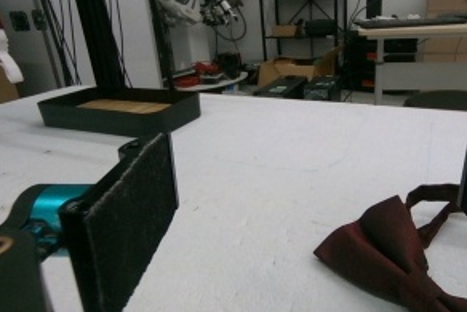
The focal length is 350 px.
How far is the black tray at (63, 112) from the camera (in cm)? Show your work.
Actual size ≈ 20.5 cm
Opposite edges: (40, 112), (199, 112)
Size in pixels = 199 - 40 = 159 px
Depth = focal length · actual size / size in pixels = 350 · 20.5 / 159 = 45.1 cm
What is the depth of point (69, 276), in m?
0.19
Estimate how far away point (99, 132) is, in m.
0.41
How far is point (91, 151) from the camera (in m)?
0.36
